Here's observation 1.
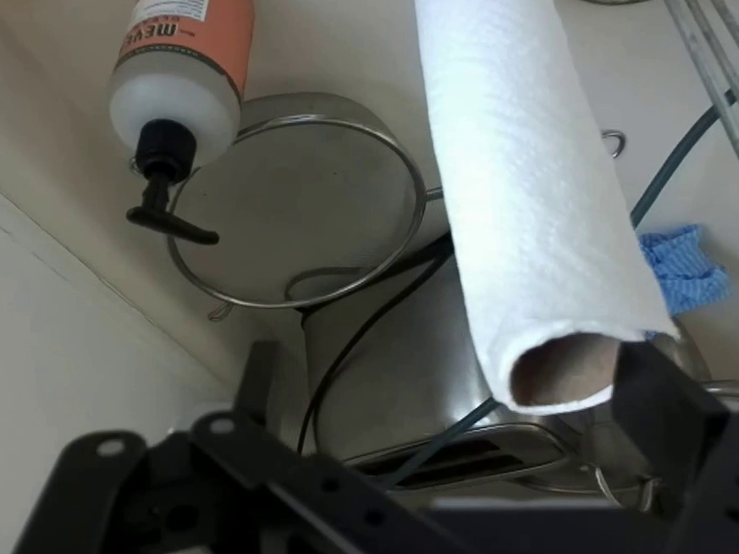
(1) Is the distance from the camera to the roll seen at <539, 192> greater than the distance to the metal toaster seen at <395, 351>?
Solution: No.
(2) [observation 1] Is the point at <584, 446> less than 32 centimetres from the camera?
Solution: No.
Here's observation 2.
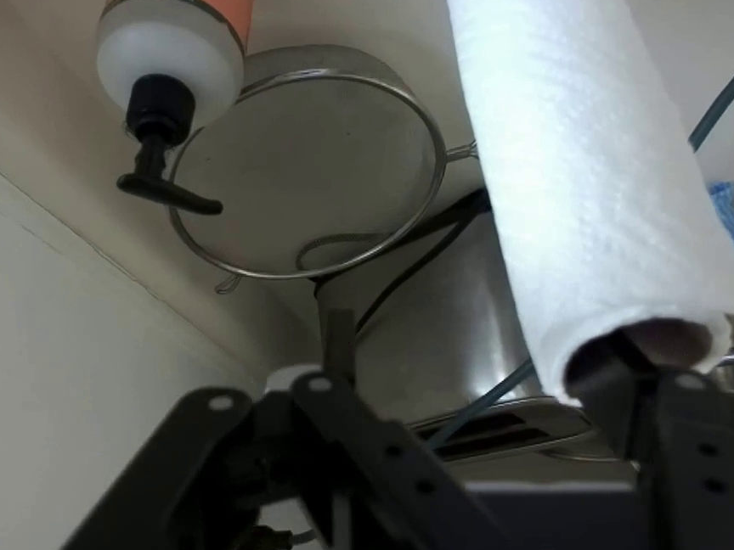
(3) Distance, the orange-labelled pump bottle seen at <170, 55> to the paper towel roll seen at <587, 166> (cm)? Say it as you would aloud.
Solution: Eighteen centimetres.
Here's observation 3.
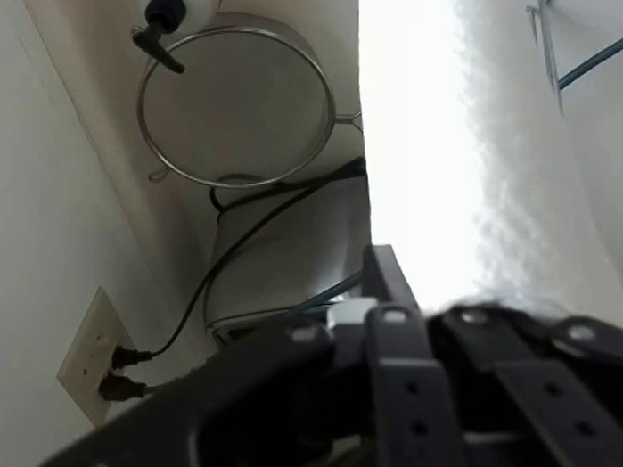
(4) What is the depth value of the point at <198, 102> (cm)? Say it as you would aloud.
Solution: Sixty-eight centimetres.
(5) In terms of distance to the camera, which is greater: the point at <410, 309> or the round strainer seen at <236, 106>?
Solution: The round strainer seen at <236, 106>.
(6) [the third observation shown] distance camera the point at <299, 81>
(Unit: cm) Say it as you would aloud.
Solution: Sixty-four centimetres.
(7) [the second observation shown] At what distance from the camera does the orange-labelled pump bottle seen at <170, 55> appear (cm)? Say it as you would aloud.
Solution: Twenty-six centimetres.
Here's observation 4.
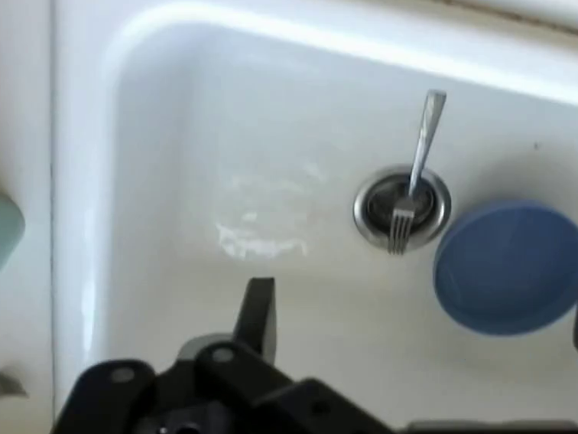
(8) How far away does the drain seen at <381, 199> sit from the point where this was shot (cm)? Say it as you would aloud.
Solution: Forty-seven centimetres.
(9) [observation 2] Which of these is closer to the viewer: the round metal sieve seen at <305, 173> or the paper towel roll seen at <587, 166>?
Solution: The paper towel roll.
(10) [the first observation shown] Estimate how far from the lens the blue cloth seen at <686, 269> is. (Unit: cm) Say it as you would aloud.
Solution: Fifty-five centimetres.
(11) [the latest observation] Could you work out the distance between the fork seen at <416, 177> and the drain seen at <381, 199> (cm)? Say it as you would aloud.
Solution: Three centimetres.
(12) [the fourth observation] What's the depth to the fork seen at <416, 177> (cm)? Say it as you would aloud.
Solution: Forty-six centimetres.
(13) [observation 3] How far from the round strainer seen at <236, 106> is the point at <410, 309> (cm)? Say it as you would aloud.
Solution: Fifty-eight centimetres.
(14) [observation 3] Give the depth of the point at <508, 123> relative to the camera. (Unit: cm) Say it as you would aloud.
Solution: Sixteen centimetres.
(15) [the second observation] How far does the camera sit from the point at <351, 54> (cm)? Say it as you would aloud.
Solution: Thirty-seven centimetres.
